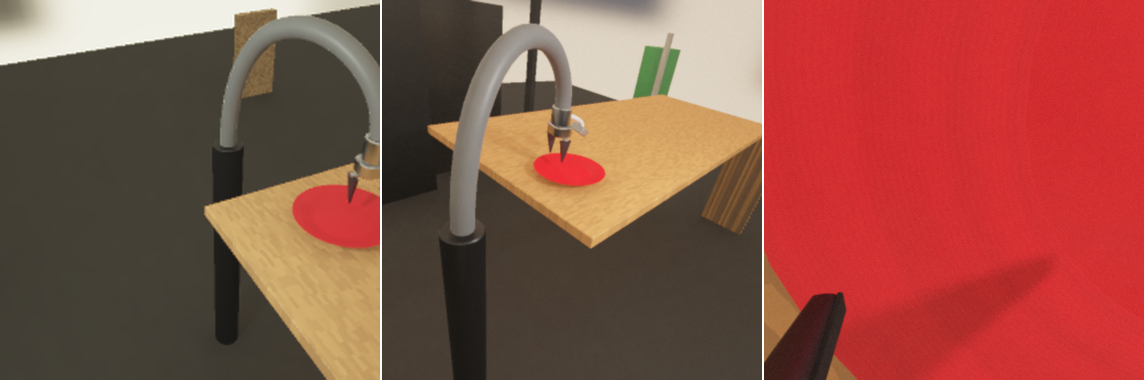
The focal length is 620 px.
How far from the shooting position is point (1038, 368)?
0.454 feet

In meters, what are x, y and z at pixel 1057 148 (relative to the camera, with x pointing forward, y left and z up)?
(0.115, -0.019, 0.008)

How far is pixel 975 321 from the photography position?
0.130 meters

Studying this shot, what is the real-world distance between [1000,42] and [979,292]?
2.06 inches

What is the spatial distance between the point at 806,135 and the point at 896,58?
19 mm

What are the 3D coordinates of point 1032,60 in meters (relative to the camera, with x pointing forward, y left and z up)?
(0.106, -0.013, 0.022)

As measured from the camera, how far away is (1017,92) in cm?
10.8

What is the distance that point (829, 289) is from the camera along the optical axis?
0.118 meters

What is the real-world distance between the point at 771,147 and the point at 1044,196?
52 millimetres

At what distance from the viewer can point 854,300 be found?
0.120 metres

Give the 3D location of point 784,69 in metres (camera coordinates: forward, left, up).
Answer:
(0.094, 0.025, 0.018)

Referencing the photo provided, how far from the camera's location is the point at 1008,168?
11.7cm

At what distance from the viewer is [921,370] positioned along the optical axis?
13.2cm

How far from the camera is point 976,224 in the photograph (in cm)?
12.1

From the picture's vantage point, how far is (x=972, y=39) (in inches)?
3.95
